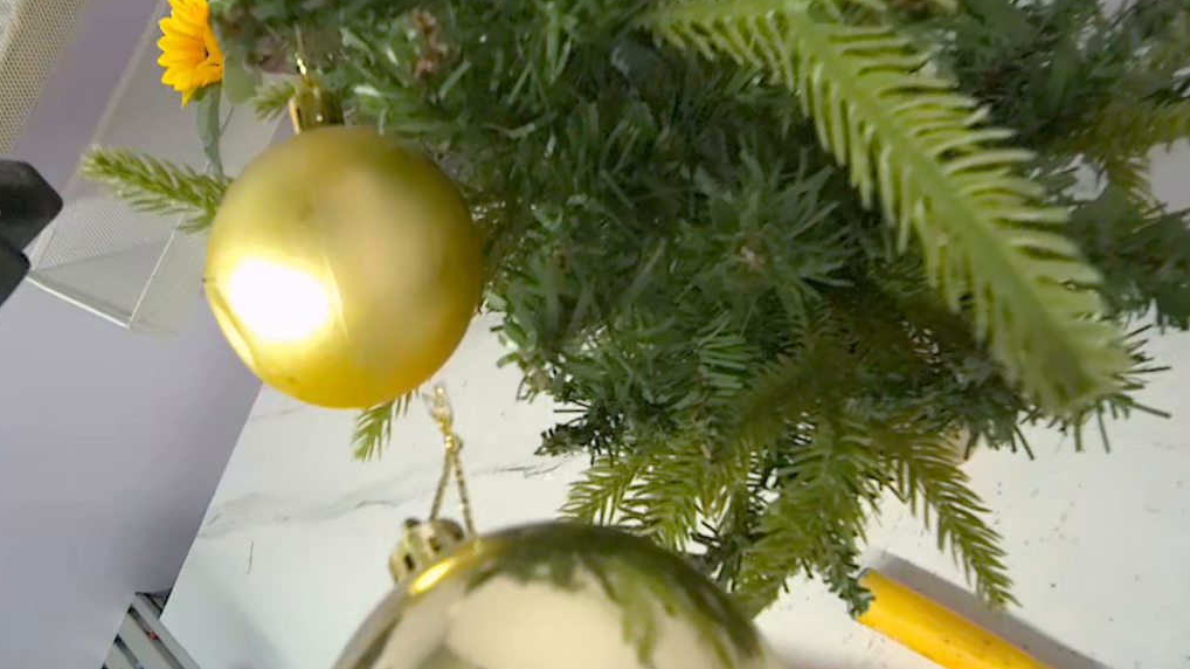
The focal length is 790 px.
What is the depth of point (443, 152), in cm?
16.7
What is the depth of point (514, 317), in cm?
15.5
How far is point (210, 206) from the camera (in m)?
0.190
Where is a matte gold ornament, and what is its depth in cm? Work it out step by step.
Location: (344, 266)
Edges: (219, 204), (465, 333)
Size in pixels = sqrt((465 - 219)^2 + (333 - 204)^2) = 278 px
Real size ≈ 5.6 cm
Depth = focal length * real size / size in pixels = 790 * 5.6 / 278 = 15.9 cm
